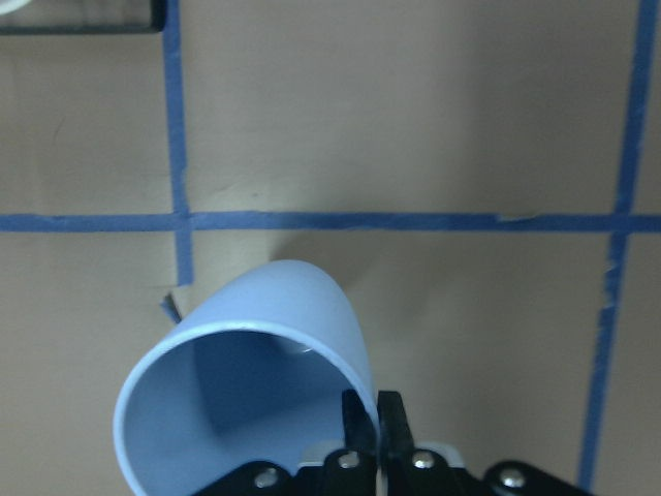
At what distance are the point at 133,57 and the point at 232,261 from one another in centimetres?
12.2

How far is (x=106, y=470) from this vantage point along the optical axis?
0.31 m

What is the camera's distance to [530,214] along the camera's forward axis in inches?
10.14

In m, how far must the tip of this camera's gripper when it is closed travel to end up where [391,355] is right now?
0.12

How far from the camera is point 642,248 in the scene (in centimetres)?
25.6

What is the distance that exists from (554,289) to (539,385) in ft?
0.19

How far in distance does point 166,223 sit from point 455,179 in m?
0.16

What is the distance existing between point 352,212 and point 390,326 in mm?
69

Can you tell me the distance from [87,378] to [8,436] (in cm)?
7.2

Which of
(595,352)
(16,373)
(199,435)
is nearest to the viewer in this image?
(199,435)

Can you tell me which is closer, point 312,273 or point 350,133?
point 312,273

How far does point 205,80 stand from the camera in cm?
25.7

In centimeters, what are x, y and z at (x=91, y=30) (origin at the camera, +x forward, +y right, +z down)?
(25.4, -12.9, -11.7)

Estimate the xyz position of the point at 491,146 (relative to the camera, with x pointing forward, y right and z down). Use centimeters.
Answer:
(25.3, 8.3, -5.5)

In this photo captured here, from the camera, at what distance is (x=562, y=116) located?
9.73 inches

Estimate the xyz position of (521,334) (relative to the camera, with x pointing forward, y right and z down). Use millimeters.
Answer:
(270, 106, 48)

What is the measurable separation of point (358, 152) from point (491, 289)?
0.346 ft

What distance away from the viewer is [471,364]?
0.904ft

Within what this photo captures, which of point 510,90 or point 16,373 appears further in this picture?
point 16,373

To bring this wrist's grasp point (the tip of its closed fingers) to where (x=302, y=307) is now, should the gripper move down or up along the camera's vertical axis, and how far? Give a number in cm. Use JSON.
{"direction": "up", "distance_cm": 3.9}

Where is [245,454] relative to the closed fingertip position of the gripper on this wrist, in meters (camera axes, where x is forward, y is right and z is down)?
(0.016, -0.045, 0.018)

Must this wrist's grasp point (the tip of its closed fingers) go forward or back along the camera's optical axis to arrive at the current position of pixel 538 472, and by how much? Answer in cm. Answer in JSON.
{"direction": "back", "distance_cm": 5.3}

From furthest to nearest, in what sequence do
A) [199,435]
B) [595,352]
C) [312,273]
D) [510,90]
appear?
[595,352] → [510,90] → [312,273] → [199,435]

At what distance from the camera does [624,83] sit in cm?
24.2

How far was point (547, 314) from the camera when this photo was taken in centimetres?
26.7

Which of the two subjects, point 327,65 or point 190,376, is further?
point 327,65

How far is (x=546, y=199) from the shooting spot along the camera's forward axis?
256 mm
